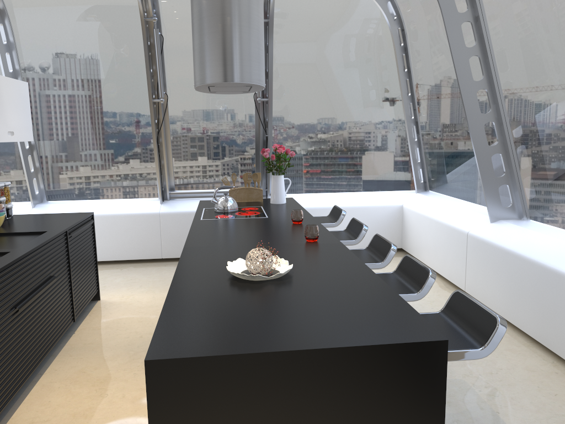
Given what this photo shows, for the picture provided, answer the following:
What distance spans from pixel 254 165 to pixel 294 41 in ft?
5.31

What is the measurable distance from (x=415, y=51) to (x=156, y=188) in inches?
142

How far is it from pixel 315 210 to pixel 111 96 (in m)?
2.82

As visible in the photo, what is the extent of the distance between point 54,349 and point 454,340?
2.97m

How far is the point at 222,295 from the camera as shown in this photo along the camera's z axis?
7.05 feet

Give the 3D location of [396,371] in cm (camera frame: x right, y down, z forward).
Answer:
(39, 54, 165)

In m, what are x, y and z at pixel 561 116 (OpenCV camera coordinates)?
(2.04, -0.70, 3.58)

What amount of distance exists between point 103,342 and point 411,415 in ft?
9.05

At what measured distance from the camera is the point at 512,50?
3.90m

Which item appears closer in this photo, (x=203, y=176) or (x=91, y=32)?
(x=91, y=32)

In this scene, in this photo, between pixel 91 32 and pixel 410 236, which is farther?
pixel 410 236

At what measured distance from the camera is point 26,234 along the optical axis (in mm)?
3665

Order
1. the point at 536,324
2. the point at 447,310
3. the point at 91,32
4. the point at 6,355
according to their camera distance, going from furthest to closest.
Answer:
the point at 91,32 → the point at 536,324 → the point at 6,355 → the point at 447,310

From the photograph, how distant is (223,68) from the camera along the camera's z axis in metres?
3.68

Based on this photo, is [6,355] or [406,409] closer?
[406,409]

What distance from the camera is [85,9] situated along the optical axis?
5.33m

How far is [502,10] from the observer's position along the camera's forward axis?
12.7 ft

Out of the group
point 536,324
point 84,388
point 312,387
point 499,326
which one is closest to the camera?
point 312,387

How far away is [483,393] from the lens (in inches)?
115

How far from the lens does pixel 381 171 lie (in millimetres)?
6632

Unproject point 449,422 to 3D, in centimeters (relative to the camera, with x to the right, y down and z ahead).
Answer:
(91, 114, 265)

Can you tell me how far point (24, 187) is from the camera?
6.16 meters

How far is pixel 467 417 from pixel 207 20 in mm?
3177
